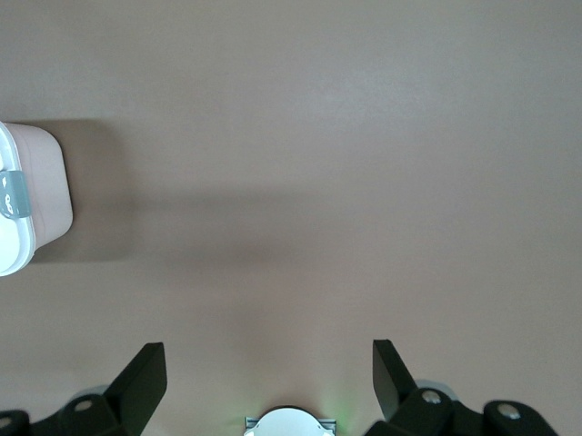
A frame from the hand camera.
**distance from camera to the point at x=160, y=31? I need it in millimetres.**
About 555 millimetres

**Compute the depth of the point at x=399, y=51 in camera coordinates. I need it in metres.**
About 0.546 metres

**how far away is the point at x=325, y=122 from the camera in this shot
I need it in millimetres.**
About 576 millimetres

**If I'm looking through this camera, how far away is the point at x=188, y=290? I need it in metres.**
About 0.658 metres

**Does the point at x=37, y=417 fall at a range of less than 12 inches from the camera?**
No

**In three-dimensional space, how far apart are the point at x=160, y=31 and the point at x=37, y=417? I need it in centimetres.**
About 81.7 centimetres

